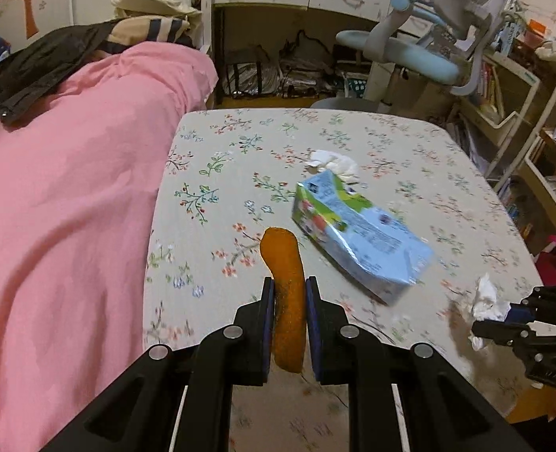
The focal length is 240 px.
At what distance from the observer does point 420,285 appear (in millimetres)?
201

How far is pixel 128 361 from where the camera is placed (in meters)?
0.14

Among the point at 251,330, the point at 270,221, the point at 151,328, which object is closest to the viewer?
the point at 251,330

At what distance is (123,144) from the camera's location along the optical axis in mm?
246

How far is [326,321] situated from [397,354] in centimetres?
3.0

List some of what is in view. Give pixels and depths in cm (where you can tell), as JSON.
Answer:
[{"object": "long orange peel", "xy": [284, 283], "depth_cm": 11.7}, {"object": "pink cover", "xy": [62, 204]}, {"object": "blue-grey chair", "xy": [427, 45]}, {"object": "floral table", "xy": [217, 187], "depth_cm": 24.9}, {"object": "blue carton", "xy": [359, 234], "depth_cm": 18.9}]

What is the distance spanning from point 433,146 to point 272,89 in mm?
1182

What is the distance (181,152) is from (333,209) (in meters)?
0.20

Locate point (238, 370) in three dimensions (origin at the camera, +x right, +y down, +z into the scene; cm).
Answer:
(-1.3, 4.6, 6.7)

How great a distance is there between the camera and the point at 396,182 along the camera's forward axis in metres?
0.29

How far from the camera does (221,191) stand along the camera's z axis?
247 millimetres

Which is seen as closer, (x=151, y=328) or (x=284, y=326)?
(x=284, y=326)

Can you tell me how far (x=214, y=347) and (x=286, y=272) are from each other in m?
0.06

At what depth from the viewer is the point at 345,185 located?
0.22 meters

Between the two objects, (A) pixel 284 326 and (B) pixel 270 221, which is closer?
(A) pixel 284 326

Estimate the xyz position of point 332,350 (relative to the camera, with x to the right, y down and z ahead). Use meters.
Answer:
(0.018, 0.042, 0.072)

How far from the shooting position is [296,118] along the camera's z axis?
34.9cm

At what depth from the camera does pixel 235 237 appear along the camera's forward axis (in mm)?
216
